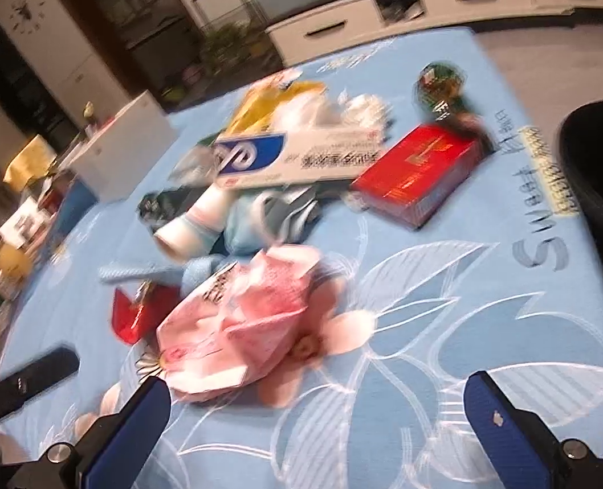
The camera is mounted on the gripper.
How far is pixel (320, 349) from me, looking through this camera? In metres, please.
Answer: 0.187 metres.
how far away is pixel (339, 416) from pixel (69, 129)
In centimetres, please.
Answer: 419.9 centimetres.
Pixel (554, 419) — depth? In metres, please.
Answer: 0.109 metres.
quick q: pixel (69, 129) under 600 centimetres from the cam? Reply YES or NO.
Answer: YES.
